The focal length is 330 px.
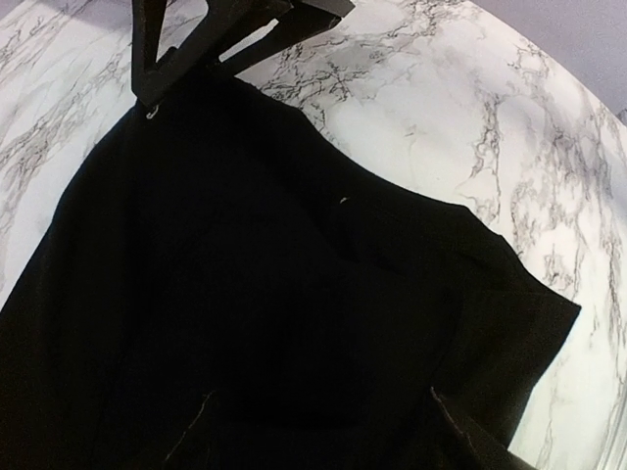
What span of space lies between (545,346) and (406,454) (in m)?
0.101

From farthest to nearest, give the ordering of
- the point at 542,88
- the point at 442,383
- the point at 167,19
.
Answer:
the point at 542,88, the point at 167,19, the point at 442,383

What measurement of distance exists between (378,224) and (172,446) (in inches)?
5.33

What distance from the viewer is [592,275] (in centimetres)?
19.7

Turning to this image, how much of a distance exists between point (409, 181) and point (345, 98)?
2.72 inches

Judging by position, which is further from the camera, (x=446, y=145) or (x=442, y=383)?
(x=446, y=145)

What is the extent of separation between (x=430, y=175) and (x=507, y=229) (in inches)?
2.51

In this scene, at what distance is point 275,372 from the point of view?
136mm

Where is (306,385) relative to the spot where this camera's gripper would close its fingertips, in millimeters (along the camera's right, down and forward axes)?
(-7, 10, 43)

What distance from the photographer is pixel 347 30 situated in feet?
0.736

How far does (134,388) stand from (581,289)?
0.287 metres

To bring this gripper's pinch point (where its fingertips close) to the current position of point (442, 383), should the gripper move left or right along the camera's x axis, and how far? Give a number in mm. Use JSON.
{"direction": "right", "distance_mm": 60}

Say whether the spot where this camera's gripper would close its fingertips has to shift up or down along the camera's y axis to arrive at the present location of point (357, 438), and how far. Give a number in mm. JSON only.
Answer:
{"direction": "down", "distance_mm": 36}

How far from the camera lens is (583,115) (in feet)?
0.854

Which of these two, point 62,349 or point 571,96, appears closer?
point 62,349

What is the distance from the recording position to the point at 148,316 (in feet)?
0.430

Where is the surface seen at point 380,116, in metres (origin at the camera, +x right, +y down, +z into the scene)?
(0.039, -0.081, 0.201)

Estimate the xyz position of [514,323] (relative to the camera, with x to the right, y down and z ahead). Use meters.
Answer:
(0.109, 0.046, 0.158)

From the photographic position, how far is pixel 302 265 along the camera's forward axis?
0.151m

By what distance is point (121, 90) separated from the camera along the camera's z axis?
17.7cm

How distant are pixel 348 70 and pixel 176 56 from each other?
0.142 m

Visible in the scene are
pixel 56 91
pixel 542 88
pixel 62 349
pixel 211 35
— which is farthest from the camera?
pixel 542 88

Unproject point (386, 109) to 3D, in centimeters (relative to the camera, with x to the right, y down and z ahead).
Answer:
(4.4, -8.7, 20.3)

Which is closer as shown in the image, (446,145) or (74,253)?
(74,253)

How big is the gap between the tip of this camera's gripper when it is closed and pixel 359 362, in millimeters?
54

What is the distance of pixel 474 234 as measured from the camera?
0.178 meters

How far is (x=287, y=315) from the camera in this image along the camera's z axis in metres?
0.144
